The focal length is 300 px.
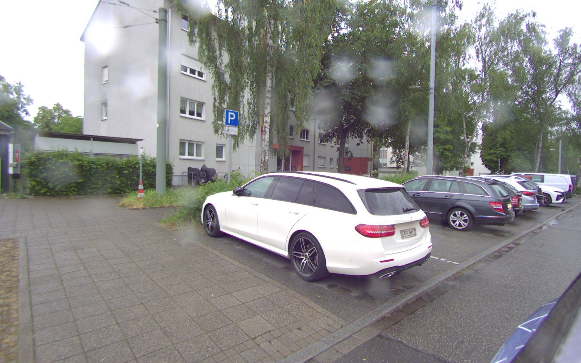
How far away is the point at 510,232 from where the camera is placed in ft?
27.0

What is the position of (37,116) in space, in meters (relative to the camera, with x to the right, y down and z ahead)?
(-53.47, -12.77, 64.37)

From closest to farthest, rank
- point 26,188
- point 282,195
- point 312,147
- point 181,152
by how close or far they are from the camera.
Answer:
point 282,195 → point 26,188 → point 181,152 → point 312,147

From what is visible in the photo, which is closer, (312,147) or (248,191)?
(248,191)

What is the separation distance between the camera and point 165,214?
837 centimetres

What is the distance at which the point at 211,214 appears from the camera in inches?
251

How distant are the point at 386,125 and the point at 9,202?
23.2 metres

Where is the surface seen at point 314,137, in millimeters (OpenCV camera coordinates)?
(3109, -4404, 33614)

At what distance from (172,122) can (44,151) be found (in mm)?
7948

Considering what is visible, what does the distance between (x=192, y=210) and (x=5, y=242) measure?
3.34m

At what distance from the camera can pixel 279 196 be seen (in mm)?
4842

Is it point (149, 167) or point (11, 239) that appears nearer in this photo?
point (11, 239)

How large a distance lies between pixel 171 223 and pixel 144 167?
6804 mm

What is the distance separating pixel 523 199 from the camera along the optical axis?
10175 millimetres

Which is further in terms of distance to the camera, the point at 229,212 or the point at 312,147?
the point at 312,147

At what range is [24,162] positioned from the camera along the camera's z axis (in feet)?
34.1

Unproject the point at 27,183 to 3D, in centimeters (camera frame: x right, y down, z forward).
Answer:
(-915, 17, 1060)

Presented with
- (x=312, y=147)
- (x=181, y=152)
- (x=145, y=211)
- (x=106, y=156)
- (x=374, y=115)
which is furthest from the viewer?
(x=312, y=147)

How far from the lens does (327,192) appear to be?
167 inches

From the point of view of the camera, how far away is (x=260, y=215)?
16.7ft

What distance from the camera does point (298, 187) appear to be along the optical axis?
4.68 metres

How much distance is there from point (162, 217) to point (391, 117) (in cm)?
2013

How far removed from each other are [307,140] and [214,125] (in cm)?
2096
